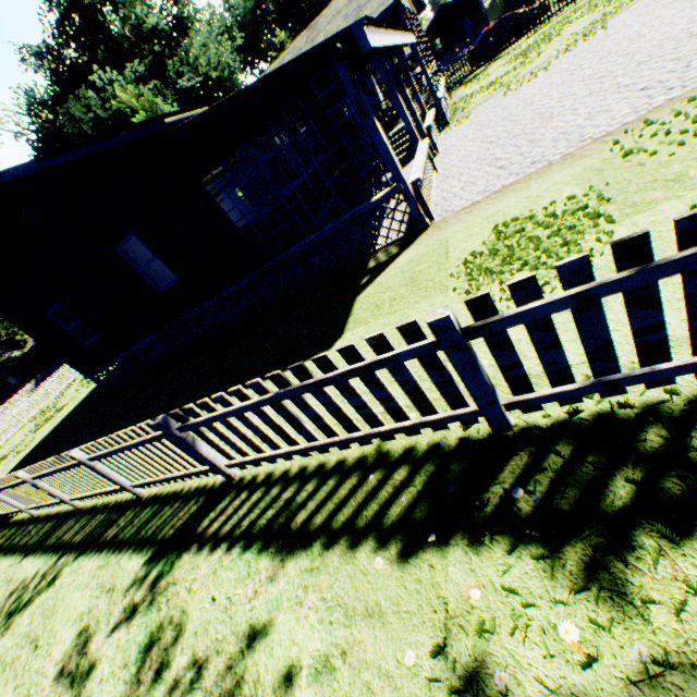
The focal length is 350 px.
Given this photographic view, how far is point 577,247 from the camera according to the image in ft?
13.2

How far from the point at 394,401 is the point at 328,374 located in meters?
0.64

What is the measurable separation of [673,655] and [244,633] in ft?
9.58

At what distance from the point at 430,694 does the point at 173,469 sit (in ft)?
14.4

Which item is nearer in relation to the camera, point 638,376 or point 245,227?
point 638,376

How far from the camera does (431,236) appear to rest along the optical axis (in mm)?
6938

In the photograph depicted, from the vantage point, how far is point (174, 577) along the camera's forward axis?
397 centimetres

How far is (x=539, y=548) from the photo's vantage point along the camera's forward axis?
7.25ft

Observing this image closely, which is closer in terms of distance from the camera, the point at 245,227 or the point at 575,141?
the point at 575,141

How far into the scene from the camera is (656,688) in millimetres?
1580

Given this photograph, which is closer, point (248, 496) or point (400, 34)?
point (248, 496)

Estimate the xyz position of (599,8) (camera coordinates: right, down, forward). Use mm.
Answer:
(10450, -14168, 14508)

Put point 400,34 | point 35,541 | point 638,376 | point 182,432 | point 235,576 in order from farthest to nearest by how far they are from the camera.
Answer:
point 400,34
point 35,541
point 182,432
point 235,576
point 638,376

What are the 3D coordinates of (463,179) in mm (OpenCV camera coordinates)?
(2779, -4096, 8430)

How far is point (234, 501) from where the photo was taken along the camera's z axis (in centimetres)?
436

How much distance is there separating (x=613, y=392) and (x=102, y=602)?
20.0 feet

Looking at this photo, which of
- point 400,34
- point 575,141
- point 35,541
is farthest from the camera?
point 400,34

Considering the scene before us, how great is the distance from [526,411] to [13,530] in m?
11.9

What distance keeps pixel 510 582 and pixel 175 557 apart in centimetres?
387

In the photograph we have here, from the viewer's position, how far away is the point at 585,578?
198 centimetres

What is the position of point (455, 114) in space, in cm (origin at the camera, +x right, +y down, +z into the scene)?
(468, -1020, 1522)

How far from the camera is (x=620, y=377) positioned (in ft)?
7.88

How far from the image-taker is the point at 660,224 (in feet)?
11.9
